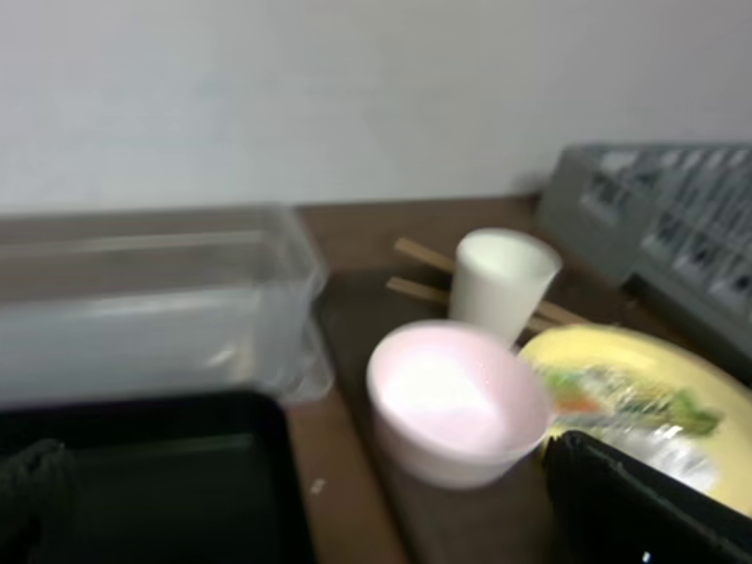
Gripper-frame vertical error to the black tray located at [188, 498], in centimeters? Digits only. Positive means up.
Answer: -17.7
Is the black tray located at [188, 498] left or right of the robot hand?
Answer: left
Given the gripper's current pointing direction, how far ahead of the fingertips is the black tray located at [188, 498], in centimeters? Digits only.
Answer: 14.4
